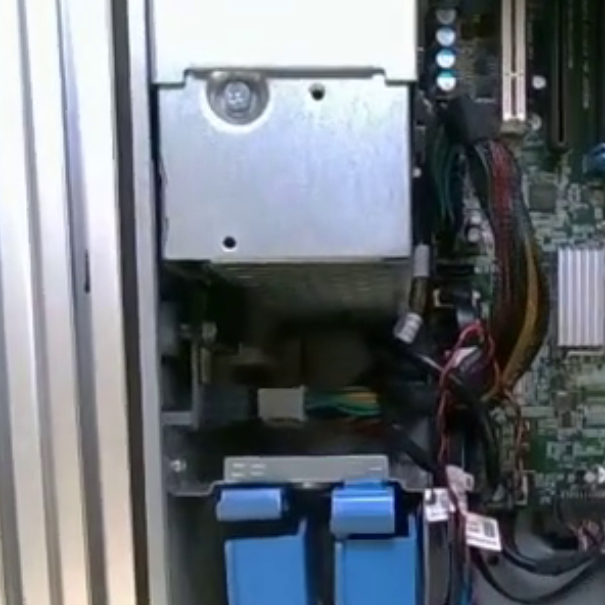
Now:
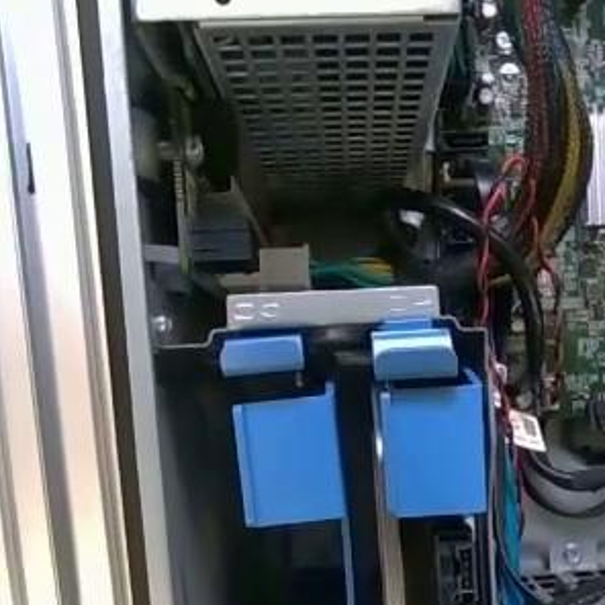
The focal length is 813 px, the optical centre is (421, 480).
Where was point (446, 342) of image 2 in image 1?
[389, 502]
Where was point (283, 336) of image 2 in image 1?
[266, 489]
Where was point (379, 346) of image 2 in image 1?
[336, 505]
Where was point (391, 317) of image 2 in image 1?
[349, 479]
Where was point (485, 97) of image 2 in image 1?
[473, 235]
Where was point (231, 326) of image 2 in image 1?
[228, 479]
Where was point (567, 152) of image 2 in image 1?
[526, 308]
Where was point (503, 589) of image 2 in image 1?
out of view
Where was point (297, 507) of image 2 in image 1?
out of view
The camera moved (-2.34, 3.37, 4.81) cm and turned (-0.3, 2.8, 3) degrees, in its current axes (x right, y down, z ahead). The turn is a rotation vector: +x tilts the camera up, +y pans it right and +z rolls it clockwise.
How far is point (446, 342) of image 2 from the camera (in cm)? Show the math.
Same point in image 1: (389, 502)
Lens distortion: small
Without the rotation = (389, 502) rotated by (0.3, -2.8, -3) degrees = (350, 500)
Parallax in y = 500 − 342 = 158 px
Pixels from centre = 500 − 480 = 20 px
Depth = (focal length × move down − pixels from centre × move ahead) / parallax = (813 × 3.37 − 20 × 4.81) / 158 = (2739.81 − 96.2) / 158 = 2643.61 / 158 = 16.7 cm
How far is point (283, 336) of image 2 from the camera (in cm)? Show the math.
Same point in image 1: (266, 489)
Lens distortion: small
Without the rotation = (266, 489) rotated by (0.3, -2.8, -3) degrees = (225, 494)
Parallax in y = 494 − 336 = 158 px
Pixels from centre = 494 − 480 = 14 px
Depth = (focal length × move down − pixels from centre × move ahead) / parallax = (813 × 3.37 − 14 × 4.81) / 158 = (2739.81 − 67.34) / 158 = 2672.47 / 158 = 16.9 cm
